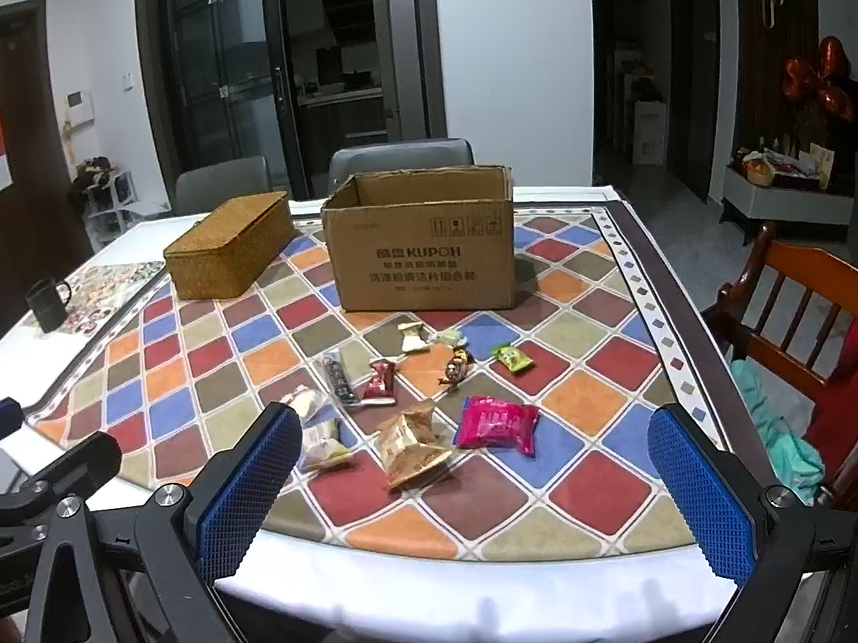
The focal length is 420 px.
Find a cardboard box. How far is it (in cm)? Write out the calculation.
Location: (413, 239)
Edge pixels: (325, 241), (512, 237)
Span in the image = sqrt((512 - 325)^2 + (241 - 237)^2) = 187 px
True span ≈ 23.0 cm
Distance = focal length * true span / span in the image = 420 * 23.0 / 187 = 51.7 cm
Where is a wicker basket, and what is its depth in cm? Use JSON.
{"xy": [215, 260], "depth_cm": 58.1}
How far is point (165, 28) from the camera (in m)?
1.440
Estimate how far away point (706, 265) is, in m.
2.009
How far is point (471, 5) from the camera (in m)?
1.359
